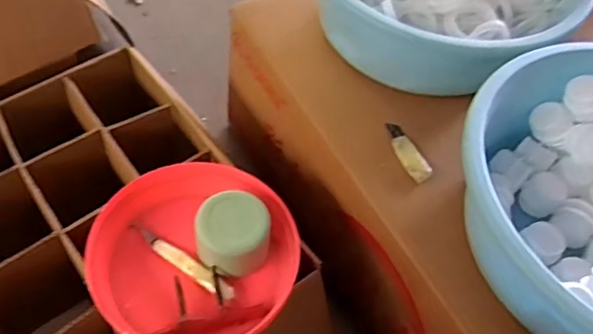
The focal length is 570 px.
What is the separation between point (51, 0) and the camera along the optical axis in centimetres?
79.3

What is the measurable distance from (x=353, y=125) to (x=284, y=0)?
20.4 centimetres

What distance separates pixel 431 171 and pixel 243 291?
0.868ft

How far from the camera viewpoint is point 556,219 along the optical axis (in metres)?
0.658

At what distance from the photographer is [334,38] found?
0.768m

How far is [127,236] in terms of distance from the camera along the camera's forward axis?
669 mm

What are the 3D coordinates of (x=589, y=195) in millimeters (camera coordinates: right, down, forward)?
(338, 33, 680)

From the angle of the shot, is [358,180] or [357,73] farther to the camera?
[357,73]

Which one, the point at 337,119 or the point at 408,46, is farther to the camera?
the point at 337,119

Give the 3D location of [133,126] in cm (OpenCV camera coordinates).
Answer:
(-22.9, -5.6, 78.1)

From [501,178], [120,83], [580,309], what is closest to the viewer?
[580,309]

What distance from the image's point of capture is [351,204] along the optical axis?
71.6 cm

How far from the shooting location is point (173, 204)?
68.9cm

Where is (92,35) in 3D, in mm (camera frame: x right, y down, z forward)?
(-304, -196, 827)

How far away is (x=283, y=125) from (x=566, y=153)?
36.2 centimetres

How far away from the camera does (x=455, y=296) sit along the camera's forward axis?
0.608 meters

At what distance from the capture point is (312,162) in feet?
2.523

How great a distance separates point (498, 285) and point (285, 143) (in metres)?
0.361

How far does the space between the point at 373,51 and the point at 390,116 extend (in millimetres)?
89

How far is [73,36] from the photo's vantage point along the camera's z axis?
32.22 inches

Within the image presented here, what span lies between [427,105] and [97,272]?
44.9 centimetres

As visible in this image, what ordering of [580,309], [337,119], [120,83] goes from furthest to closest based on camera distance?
[120,83] → [337,119] → [580,309]
